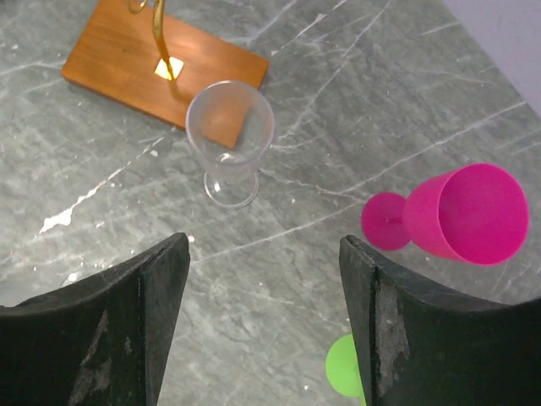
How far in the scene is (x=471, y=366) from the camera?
5.8 centimetres

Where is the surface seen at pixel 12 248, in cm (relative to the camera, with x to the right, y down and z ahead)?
(-29.5, 5.3, 36.6)

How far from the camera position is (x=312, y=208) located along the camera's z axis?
41.6 cm

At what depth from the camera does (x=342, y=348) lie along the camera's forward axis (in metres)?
0.40

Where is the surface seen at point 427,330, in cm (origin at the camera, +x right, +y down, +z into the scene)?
(3.1, 2.7, 6.9)

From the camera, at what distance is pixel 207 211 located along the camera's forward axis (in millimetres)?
399

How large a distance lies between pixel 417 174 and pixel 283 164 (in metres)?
0.18

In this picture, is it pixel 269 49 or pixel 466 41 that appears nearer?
pixel 269 49

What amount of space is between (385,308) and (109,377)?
0.07 m

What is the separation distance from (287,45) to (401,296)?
41.9 cm

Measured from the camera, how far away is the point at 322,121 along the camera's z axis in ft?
1.41

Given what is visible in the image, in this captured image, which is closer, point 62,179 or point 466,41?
point 62,179

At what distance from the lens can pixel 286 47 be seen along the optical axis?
0.43 meters

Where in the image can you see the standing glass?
(230, 135)

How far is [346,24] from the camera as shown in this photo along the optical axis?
44.8cm

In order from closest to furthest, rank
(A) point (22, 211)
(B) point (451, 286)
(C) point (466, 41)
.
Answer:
(A) point (22, 211), (B) point (451, 286), (C) point (466, 41)

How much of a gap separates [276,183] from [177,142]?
13.0cm

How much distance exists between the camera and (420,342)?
7.2 cm
